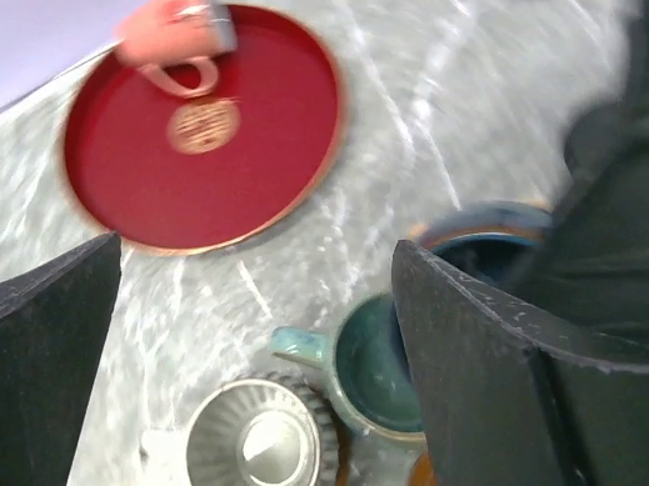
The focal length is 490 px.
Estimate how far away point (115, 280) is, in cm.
14.5
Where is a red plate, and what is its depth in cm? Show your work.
Location: (186, 176)
Opposite edges: (73, 187), (339, 81)
Apparent span = sqrt((339 - 73)^2 + (187 - 81)^2) = 286 px
True span ≈ 29.3 cm
Depth = focal length * true span / apparent span = 490 * 29.3 / 286 = 50.2 cm
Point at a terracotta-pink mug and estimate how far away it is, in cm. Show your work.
Location: (181, 26)
Opposite edges: (148, 1), (213, 87)
Apparent span = sqrt((213 - 148)^2 + (87 - 1)^2) = 108 px
True span ≈ 10.7 cm
Depth = focal length * true span / apparent span = 490 * 10.7 / 108 = 48.5 cm
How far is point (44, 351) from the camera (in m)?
0.100
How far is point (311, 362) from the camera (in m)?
0.327
